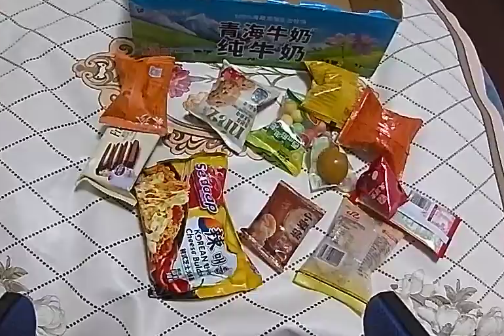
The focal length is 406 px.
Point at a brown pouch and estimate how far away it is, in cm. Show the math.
Pixel: (279, 224)
Edge pixels: (260, 211), (301, 241)
Size in the image = √((301 − 260)² + (241 − 211)²) = 51 px
Physical size ≈ 4.8 cm
Distance from the camera = focal length × physical size ÷ size in the image = 406 × 4.8 ÷ 51 = 38.2 cm
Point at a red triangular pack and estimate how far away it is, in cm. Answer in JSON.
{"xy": [379, 185], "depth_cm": 38.3}
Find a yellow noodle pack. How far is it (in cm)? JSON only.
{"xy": [191, 237], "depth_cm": 36.2}
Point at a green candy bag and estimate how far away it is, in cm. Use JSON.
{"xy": [276, 139], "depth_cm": 41.6}
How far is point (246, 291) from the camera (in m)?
0.35
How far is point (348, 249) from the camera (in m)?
0.37
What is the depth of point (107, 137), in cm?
40.4
